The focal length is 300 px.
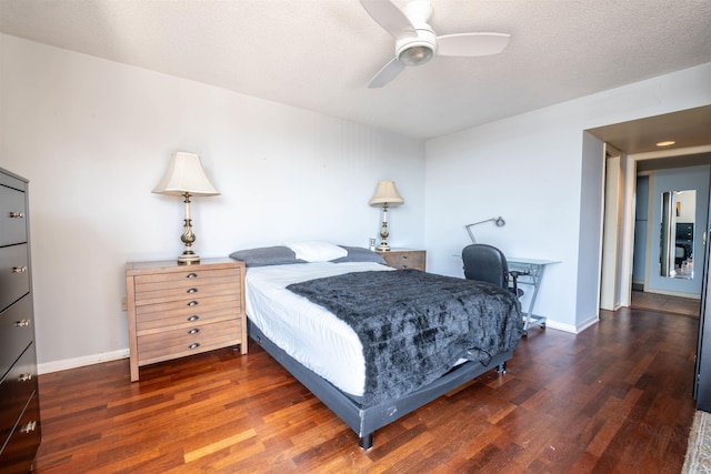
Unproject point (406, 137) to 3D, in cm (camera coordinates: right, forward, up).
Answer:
(75, 445, 148)

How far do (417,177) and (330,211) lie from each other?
5.47 feet

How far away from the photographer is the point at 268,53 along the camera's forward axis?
229cm

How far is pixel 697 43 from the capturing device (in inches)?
83.5

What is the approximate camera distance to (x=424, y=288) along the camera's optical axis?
205cm

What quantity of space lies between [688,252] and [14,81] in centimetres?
792

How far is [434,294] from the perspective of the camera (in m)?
1.87

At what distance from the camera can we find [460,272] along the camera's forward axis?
430 centimetres

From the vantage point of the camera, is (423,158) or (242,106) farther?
(423,158)

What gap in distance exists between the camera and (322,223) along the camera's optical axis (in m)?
3.65

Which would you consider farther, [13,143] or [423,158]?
[423,158]

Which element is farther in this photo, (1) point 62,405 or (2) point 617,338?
(2) point 617,338

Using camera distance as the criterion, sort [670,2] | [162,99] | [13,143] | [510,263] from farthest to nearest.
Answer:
1. [510,263]
2. [162,99]
3. [13,143]
4. [670,2]

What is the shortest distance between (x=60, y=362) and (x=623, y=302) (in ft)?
20.3

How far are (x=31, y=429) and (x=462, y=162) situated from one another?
176 inches

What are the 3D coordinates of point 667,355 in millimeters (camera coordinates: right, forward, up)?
(2633, 2545, -1004)

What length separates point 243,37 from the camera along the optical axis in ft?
6.83

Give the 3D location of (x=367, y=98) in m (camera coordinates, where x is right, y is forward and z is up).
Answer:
(0.12, 3.12, 1.44)

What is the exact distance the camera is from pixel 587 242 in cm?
326

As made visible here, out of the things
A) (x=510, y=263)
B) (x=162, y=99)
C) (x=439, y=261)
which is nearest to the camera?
(x=162, y=99)

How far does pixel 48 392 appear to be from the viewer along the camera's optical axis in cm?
196

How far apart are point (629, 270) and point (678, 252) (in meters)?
1.46

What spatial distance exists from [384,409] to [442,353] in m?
0.42
